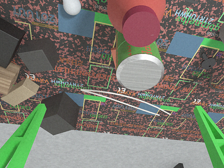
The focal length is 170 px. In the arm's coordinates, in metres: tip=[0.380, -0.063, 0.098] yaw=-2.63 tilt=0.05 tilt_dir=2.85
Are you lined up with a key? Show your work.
Key: pixel (207, 62)
Going straight down, the gripper lands at: (117, 6)
Offset right in the image ~ 0.181 m
Offset up in the image ~ -0.104 m
Image right, in the arm's axes = (cos(yaw), sin(yaw)) = (cos(-2.63), sin(-2.63)) = (-0.872, -0.490)
Image up, in the arm's axes = (-sin(yaw), cos(yaw)) = (0.490, -0.872)
Move = offset right * image right + offset up * image up = 0.181 * (-0.872, -0.490) + (-0.104) * (0.490, -0.872) = (-0.209, 0.002) m
Goal = tip + move = (0.380, -0.063) + (-0.209, 0.002) = (0.171, -0.061) m
Length of the move = sqrt((-0.209)**2 + 0.002**2) = 0.209 m
Lined up (within 0.02 m)? 0.209 >= 0.02, so no
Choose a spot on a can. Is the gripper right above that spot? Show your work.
Can: pixel (137, 64)
Going straight down, the gripper lands at: (117, 6)
Offset right in the image ~ 0.020 m
Offset up in the image ~ -0.010 m
Image right, in the arm's axes = (cos(yaw), sin(yaw)) = (cos(-2.63), sin(-2.63)) = (-0.872, -0.490)
Image up, in the arm's axes = (-sin(yaw), cos(yaw)) = (0.490, -0.872)
Move = offset right * image right + offset up * image up = 0.020 * (-0.872, -0.490) + (-0.010) * (0.490, -0.872) = (-0.022, -0.001) m
Goal = tip + move = (0.380, -0.063) + (-0.022, -0.001) = (0.358, -0.064) m
Length of the move = sqrt((-0.022)**2 + (-0.001)**2) = 0.022 m
Lined up (within 0.02 m)? 0.022 >= 0.02, so no
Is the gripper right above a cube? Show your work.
Cube: pixel (39, 55)
Going straight down, the gripper lands at: (117, 6)
Offset right in the image ~ -0.125 m
Offset up in the image ~ -0.061 m
Image right, in the arm's axes = (cos(yaw), sin(yaw)) = (cos(-2.63), sin(-2.63)) = (-0.872, -0.490)
Image up, in the arm's axes = (-sin(yaw), cos(yaw)) = (0.490, -0.872)
Move = offset right * image right + offset up * image up = -0.125 * (-0.872, -0.490) + (-0.061) * (0.490, -0.872) = (0.079, 0.114) m
Goal = tip + move = (0.380, -0.063) + (0.079, 0.114) = (0.459, 0.051) m
Length of the move = sqrt(0.079**2 + 0.114**2) = 0.139 m
Lined up (within 0.02 m)? 0.139 >= 0.02, so no
